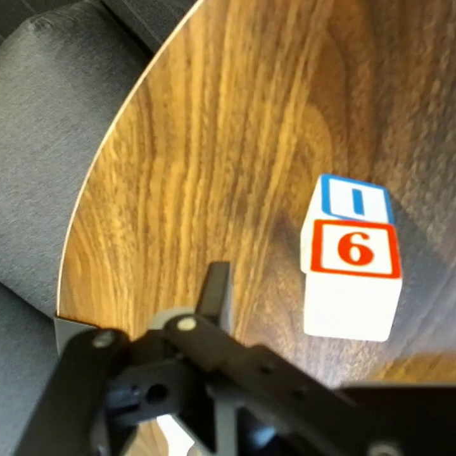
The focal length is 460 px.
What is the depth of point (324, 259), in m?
0.15
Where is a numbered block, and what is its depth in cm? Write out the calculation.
Pixel: (353, 290)
Endpoints: (348, 338), (359, 221)
Size in the image = √((359 − 348)² + (338 − 221)²) = 118 px
Physical size ≈ 4.2 cm
Distance = focal length × physical size ÷ size in the image = 460 × 4.2 ÷ 118 = 16.4 cm
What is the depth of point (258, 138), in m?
0.19
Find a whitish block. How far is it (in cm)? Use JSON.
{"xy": [347, 198], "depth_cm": 18.1}
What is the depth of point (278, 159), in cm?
19.2
